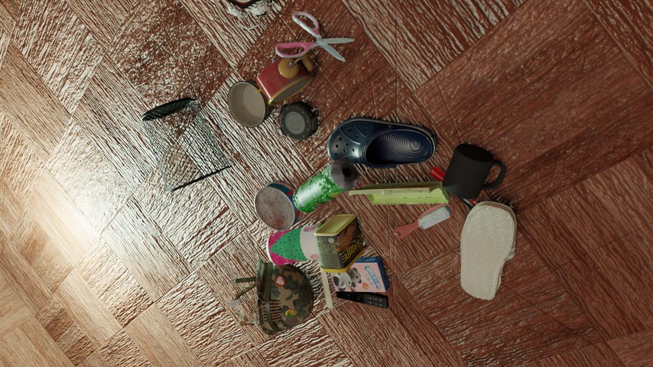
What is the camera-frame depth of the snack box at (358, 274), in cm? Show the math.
Edge pixels: (329, 276), (385, 273)
True size parallel to the image plane ≈ 14.8 cm
Size in pixels = √((385 - 329)² + (276 - 273)²) = 56 px
Focal length ≈ 470 px
Distance from the camera = focal length · true size / size in pixels = 470 · 14.8 / 56 = 124.2 cm
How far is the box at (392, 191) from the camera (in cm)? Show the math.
Edge pixels: (348, 194), (447, 192)
True size parallel to the image plane ≈ 21.7 cm
Size in pixels = √((447 - 348)² + (194 - 192)²) = 99 px
Distance from the camera = focal length · true size / size in pixels = 470 · 21.7 / 99 = 103.0 cm
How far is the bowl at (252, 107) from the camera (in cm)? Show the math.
Edge pixels: (234, 83), (259, 124)
True size parallel to the image plane ≈ 11.9 cm
Size in pixels = √((259 - 234)² + (124 - 83)²) = 48 px
Distance from the camera = focal length · true size / size in pixels = 470 · 11.9 / 48 = 116.5 cm
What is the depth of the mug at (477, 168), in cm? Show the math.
Edge pixels: (448, 164), (500, 184)
True size parallel to the image plane ≈ 11.2 cm
Size in pixels = √((500 - 448)² + (184 - 164)²) = 56 px
Distance from the camera = focal length · true size / size in pixels = 470 · 11.2 / 56 = 94.0 cm
